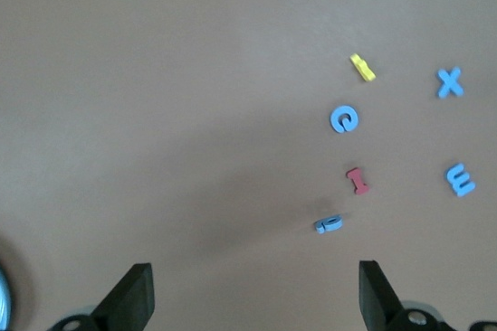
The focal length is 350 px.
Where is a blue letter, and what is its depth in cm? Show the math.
Location: (329, 224)
Endpoints: (315, 228), (343, 220)
Apparent size = √((343 - 315)² + (228 - 220)²) = 29 px
Physical size ≈ 3.6 cm
Depth = focal length · physical size / apparent size = 350 · 3.6 / 29 = 43.4 cm
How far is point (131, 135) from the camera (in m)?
0.43
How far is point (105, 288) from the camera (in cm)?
46.7
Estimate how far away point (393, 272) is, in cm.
45.5
